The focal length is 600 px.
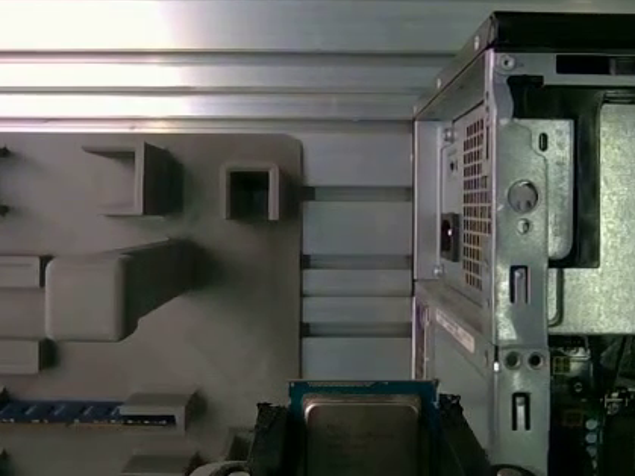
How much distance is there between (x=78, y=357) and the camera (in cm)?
35.1

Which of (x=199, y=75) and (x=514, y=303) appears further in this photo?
(x=199, y=75)

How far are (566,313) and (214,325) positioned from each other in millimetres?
211

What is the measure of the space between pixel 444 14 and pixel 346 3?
0.059 metres

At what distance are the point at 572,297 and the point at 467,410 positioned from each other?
2.27 inches

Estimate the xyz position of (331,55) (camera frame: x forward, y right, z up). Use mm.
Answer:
(348, 8, 108)

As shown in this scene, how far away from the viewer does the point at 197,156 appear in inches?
13.63

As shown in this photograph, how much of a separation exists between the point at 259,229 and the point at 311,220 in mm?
31

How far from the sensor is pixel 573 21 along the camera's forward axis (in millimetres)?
176

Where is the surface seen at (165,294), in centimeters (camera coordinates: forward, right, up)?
(29.8, -7.4, -2.8)

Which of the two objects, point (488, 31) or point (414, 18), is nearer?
point (488, 31)

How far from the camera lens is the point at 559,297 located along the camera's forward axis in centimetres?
19.4

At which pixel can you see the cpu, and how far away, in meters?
(362, 458), 0.152 meters

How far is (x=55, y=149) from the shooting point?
13.64 inches

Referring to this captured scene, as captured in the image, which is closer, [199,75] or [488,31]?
[488,31]

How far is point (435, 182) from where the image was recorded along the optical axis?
1.112ft

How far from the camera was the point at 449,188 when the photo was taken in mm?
314

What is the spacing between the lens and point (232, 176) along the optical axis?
312 mm
